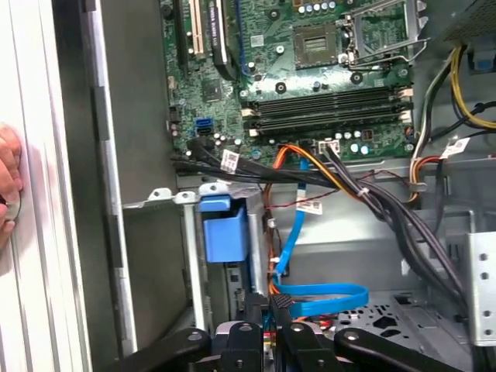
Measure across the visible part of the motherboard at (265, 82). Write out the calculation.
True size ≈ 24.5 cm
Endpoints: (167, 82), (411, 82)
Size in the image = 411 − 167 = 244 px
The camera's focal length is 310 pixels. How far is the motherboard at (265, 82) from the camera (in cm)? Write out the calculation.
Distance from the camera = focal length × true size ÷ size in the image = 310 × 24.5 ÷ 244 = 31.1 cm
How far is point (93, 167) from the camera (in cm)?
17.7
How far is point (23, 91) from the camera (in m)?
0.378
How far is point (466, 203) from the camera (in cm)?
21.8
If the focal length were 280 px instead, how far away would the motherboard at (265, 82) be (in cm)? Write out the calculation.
Distance from the camera = focal length × true size ÷ size in the image = 280 × 24.5 ÷ 244 = 28.1 cm
